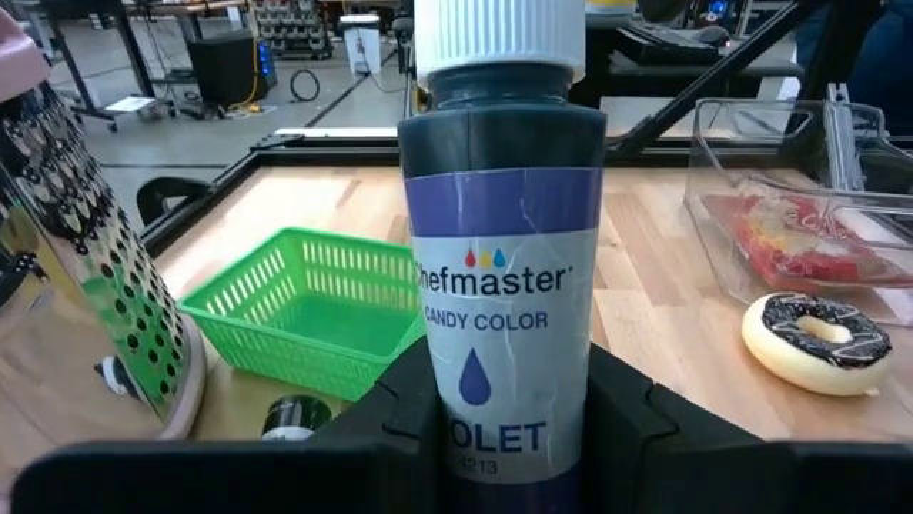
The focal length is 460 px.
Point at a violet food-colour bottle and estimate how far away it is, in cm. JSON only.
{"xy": [502, 149], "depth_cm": 5.9}
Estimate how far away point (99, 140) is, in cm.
332.8
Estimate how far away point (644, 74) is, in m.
0.875
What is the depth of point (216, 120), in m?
3.673
